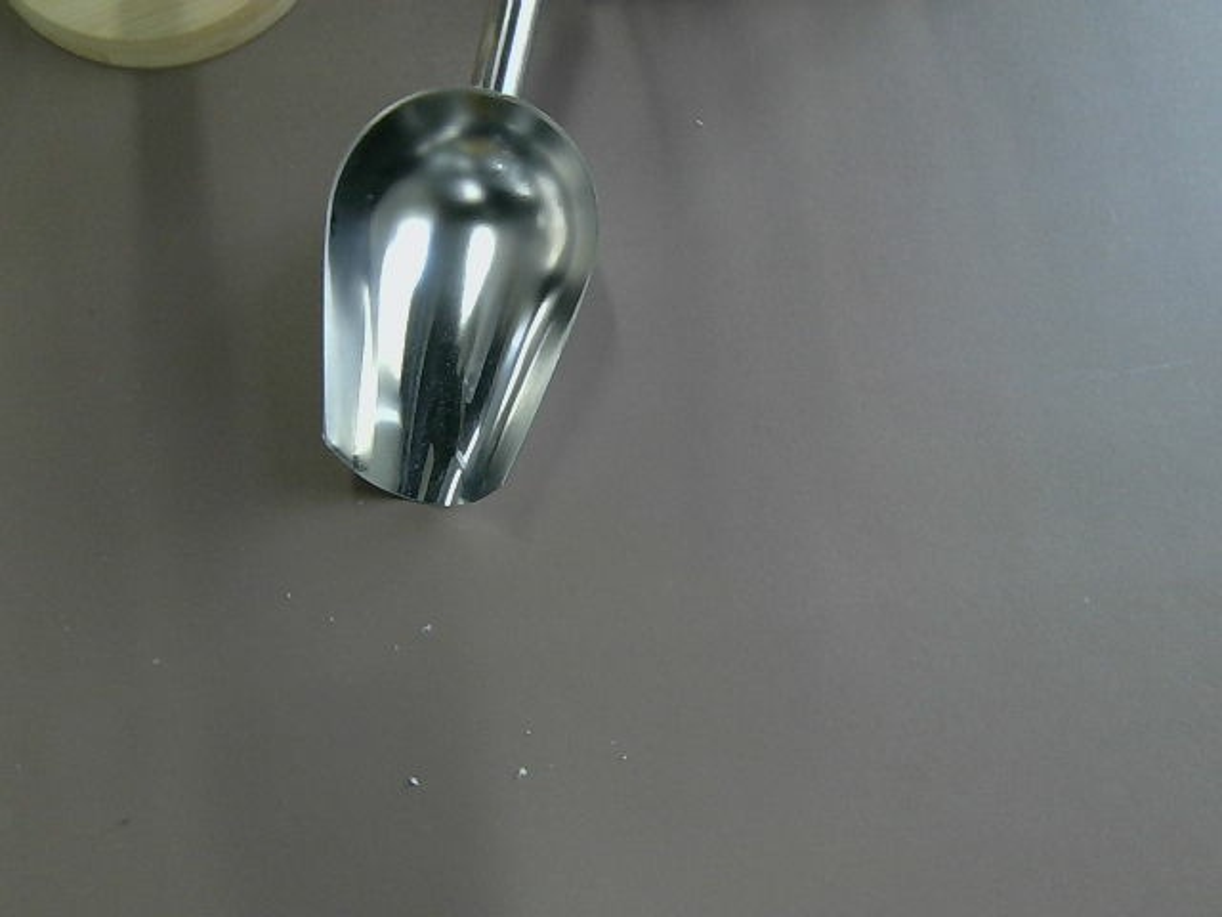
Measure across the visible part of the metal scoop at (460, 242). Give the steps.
Physical size ≈ 15.0 cm
Opposite edges: (454, 503), (464, 89)
Apparent size = sqrt((464 - 454)^2 + (503 - 89)^2) = 414 px
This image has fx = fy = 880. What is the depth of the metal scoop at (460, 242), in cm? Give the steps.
Depth = focal length * physical size / apparent size = 880 * 15.0 / 414 = 31.9 cm
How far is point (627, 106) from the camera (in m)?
0.36
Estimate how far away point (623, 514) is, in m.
0.34
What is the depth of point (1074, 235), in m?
0.36
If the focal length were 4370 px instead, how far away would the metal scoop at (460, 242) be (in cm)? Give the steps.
Depth = focal length * physical size / apparent size = 4370 * 15.0 / 414 = 158.3 cm
